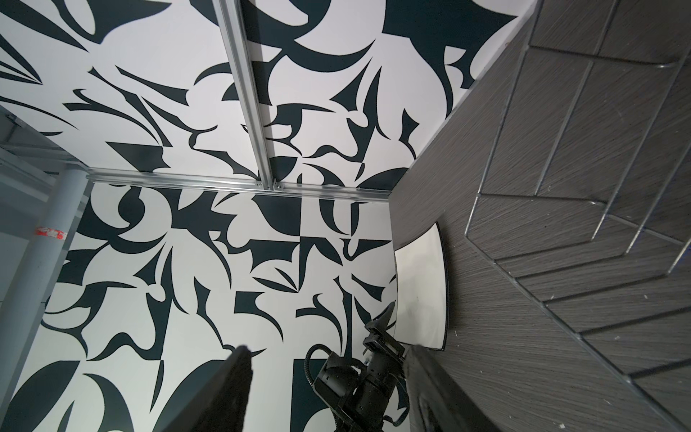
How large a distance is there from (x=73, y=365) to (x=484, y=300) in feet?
3.020

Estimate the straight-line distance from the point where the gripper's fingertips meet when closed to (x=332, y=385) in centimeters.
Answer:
38.5

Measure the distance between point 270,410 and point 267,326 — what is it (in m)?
0.188

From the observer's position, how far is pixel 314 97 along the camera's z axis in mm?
495

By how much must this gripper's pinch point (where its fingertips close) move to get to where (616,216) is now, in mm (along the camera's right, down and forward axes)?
(265, -53, 127)

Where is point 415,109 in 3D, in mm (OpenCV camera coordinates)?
(183, -220, 518)

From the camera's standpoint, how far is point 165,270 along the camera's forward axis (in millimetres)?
688

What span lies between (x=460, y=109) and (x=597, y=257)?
0.312m

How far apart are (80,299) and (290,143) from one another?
26.57 inches

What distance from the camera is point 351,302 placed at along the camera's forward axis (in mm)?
732

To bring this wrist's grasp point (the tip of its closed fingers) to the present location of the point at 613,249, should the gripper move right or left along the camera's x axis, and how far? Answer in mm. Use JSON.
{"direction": "right", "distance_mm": 262}

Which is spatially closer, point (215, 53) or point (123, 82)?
point (215, 53)

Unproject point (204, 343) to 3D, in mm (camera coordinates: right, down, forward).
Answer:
(-333, 309, 643)

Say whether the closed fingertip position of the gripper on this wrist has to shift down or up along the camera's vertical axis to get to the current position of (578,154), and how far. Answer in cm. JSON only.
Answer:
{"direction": "up", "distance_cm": 11.5}

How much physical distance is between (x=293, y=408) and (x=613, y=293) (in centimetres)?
66.4

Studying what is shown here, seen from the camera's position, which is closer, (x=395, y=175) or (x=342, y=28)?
(x=342, y=28)

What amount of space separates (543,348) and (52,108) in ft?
3.117

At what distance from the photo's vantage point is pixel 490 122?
37.7cm

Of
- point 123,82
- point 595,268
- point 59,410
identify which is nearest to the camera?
point 595,268

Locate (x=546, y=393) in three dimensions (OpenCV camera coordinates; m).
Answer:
(0.247, 0.185, 0.274)

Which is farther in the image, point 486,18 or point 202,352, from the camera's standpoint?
point 202,352

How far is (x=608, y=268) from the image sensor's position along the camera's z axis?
0.225 meters

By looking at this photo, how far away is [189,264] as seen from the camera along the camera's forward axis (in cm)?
70.1

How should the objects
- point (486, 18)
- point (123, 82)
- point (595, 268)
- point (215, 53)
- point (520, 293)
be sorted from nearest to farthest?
point (595, 268) → point (520, 293) → point (486, 18) → point (215, 53) → point (123, 82)

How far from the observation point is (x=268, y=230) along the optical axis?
76.8 cm

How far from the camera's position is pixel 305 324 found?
0.694 m

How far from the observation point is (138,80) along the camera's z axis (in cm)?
45.7
